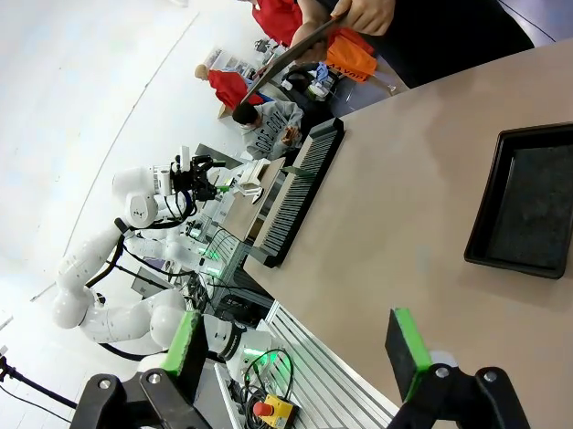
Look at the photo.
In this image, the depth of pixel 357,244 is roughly 0.63 metres.
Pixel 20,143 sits 3.97 metres from the camera.
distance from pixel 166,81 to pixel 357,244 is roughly 5.20 metres
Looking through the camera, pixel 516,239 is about 0.31 metres away.
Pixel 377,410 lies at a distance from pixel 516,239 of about 0.43 metres.
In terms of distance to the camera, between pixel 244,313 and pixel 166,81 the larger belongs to pixel 166,81.
